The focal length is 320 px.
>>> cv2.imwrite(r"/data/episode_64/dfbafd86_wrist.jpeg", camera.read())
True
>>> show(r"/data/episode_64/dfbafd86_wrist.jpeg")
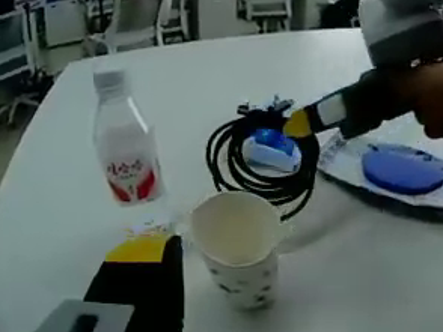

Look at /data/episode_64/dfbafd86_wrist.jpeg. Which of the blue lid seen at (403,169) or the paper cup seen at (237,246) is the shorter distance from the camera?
paper cup
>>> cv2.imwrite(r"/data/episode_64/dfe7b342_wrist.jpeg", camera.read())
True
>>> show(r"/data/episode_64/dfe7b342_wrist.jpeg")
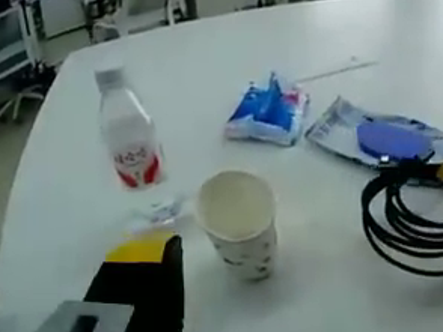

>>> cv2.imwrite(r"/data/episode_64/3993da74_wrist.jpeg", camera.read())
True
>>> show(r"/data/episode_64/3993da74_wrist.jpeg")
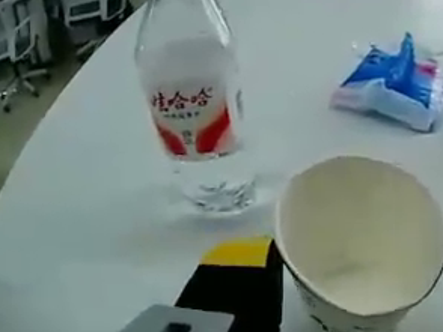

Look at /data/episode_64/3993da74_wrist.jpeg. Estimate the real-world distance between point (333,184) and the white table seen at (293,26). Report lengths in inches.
17.1
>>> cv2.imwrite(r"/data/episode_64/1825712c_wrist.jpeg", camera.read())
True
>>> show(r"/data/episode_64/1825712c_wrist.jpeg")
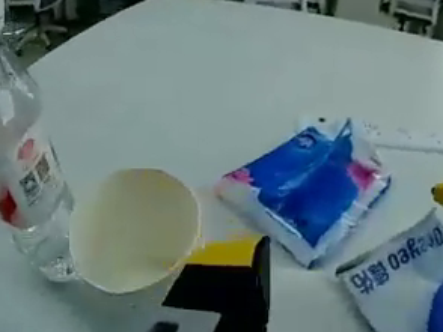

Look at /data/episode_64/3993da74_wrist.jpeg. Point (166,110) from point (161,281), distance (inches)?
4.3
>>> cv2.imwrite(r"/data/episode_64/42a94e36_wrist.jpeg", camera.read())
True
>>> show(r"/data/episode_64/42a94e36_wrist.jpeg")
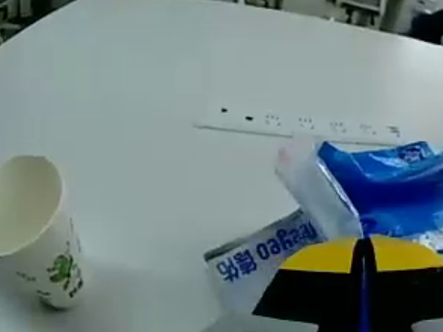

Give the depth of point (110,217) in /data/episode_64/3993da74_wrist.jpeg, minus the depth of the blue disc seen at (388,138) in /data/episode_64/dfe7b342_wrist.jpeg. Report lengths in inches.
-4.5
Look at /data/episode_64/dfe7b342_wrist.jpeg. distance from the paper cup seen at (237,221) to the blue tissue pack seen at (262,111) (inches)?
8.6
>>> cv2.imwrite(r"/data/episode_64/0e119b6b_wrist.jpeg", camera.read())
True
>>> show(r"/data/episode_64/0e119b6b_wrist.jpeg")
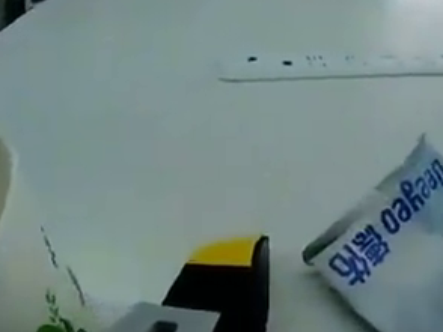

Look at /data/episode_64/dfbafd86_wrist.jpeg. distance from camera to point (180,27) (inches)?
116.0
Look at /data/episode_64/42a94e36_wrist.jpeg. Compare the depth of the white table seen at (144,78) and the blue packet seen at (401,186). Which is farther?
white table
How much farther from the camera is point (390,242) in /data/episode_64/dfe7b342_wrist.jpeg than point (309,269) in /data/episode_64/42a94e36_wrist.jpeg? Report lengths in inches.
6.3
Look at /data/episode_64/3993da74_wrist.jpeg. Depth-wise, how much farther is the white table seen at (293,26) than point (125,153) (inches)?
7.1
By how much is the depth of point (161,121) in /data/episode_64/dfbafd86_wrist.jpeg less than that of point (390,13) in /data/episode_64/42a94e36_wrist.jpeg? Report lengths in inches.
79.4
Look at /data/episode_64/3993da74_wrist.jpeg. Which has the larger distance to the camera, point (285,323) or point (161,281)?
point (161,281)
